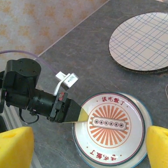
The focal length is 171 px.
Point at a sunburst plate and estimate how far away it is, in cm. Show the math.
Pixel: (111, 129)
Edges: (108, 165), (111, 92)
Apparent size = sqrt((111 - 108)**2 + (165 - 92)**2) = 73 px
Actual size ~ 17.7 cm
Distance from the camera = focal length * actual size / apparent size = 171 * 17.7 / 73 = 41.5 cm
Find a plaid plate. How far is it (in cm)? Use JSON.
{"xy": [151, 42], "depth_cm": 54.5}
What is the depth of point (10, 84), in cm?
35.2
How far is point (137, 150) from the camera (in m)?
0.383
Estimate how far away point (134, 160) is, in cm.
37.5
